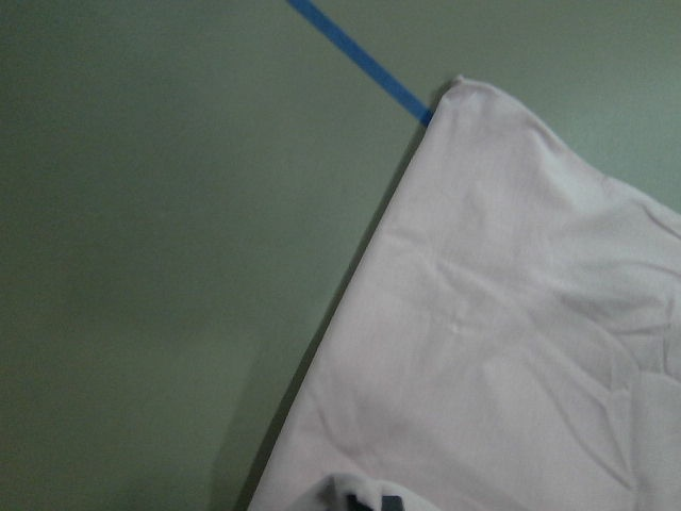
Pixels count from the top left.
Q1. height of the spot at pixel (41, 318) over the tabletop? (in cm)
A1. About 0.0 centimeters

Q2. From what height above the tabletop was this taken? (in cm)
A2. About 24.6 centimeters

